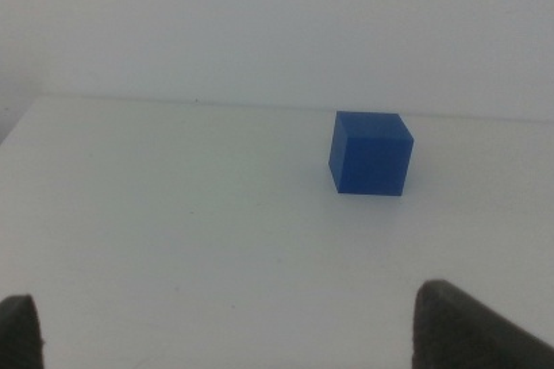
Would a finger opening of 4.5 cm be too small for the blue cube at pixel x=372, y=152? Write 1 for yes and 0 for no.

1

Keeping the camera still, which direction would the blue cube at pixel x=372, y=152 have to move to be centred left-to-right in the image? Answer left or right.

left

